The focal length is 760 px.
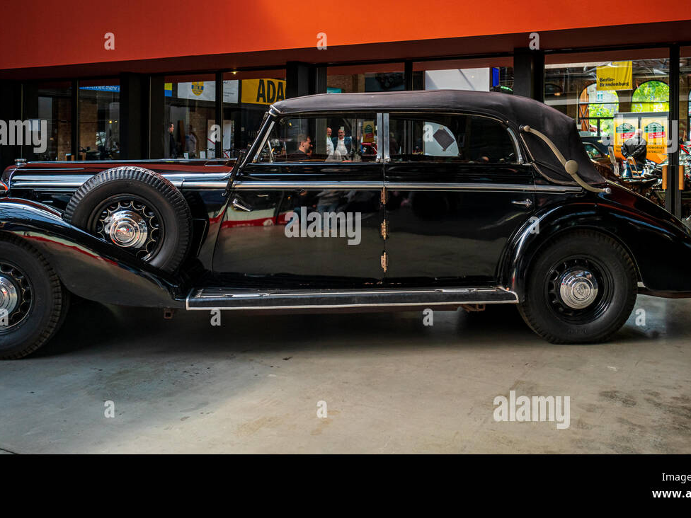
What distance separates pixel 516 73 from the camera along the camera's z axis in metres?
9.59

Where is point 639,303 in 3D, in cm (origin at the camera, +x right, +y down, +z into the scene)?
(265, 41, 694)

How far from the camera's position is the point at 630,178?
9.66 metres

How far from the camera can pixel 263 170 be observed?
512cm

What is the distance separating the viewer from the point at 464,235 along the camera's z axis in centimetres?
516

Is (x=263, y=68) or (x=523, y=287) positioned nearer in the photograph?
(x=523, y=287)

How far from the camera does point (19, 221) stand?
4.66 m

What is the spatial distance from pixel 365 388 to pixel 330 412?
18.2 inches

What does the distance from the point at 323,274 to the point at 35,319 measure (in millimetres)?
1871

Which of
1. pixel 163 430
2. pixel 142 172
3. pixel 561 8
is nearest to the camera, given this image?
pixel 163 430

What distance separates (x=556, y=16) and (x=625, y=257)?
12.9ft

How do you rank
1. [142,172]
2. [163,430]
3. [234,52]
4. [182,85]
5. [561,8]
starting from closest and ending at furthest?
[163,430] → [142,172] → [561,8] → [234,52] → [182,85]

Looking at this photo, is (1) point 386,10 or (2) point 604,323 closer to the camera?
(2) point 604,323

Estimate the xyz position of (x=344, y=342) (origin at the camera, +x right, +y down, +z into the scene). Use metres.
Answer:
(-0.01, 0.59, 5.39)

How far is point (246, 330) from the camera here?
18.8 ft

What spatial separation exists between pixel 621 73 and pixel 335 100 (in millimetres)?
5636

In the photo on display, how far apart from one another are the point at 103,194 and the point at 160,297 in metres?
0.79

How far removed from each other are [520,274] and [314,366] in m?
1.49

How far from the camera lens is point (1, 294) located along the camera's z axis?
473 cm

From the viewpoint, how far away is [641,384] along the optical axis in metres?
4.41

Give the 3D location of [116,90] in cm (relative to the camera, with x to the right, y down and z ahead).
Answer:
(-396, -290, 1300)

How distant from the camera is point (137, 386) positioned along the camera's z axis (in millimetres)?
4287
